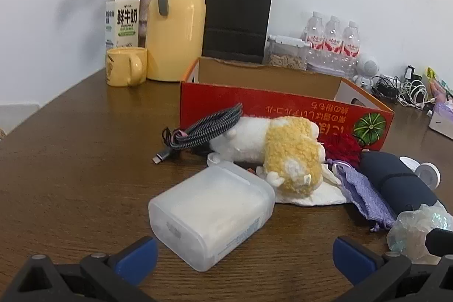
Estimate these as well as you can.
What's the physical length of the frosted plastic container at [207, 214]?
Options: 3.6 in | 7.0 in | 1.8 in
3.6 in

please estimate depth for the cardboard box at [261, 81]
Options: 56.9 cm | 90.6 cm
56.9 cm

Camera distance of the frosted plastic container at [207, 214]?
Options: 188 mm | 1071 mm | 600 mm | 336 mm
188 mm

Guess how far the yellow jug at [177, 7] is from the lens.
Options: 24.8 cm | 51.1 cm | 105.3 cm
51.1 cm

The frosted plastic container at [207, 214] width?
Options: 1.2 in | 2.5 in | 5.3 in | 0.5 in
2.5 in

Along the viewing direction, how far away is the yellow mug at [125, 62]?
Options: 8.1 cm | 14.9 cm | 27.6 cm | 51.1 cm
51.1 cm

